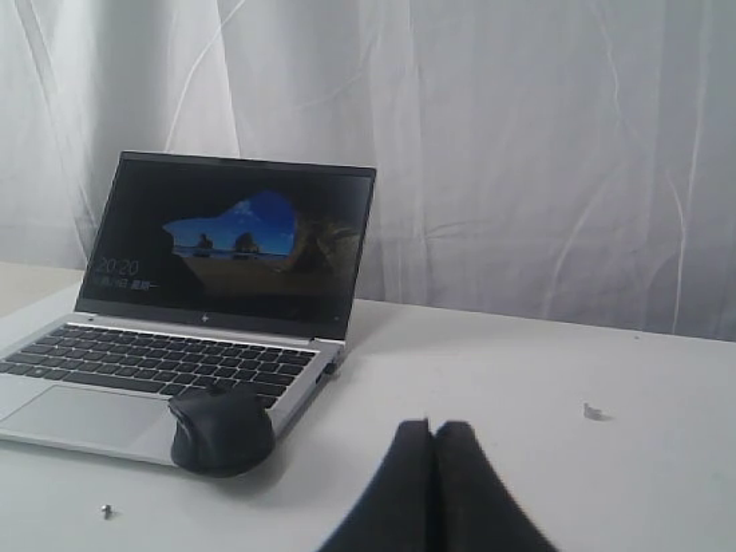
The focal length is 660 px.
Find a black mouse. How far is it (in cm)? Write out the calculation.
Location: (217, 429)
Edge pixels: (174, 434), (272, 428)
Size in pixels = √((272 − 174)² + (434 − 428)²) = 98 px
Real size ≈ 6.8 cm
Depth = focal length × real size / size in pixels = 660 × 6.8 / 98 = 45.8 cm
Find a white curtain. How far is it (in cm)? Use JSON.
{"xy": [602, 161], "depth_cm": 76.8}
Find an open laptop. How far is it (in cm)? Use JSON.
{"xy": [202, 308], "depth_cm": 68.2}
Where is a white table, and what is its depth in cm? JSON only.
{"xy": [696, 484], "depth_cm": 47.8}
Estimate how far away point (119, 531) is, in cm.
41.7
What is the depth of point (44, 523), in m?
0.42
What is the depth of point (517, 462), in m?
0.50
